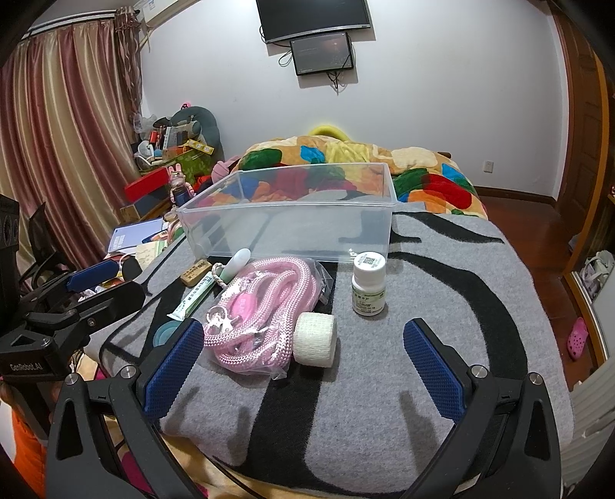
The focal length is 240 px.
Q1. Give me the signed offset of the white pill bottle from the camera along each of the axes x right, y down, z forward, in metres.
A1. [0.051, 0.008, 0.171]

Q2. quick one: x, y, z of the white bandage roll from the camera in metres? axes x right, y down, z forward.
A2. [0.008, 0.052, 0.141]

